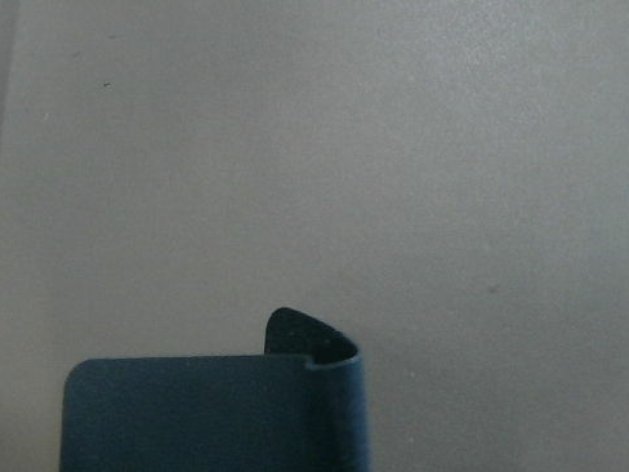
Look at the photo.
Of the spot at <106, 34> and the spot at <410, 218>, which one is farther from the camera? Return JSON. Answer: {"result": "spot at <106, 34>"}
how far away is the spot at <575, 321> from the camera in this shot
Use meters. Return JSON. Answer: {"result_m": 0.20}
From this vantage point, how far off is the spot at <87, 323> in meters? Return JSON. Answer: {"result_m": 0.22}
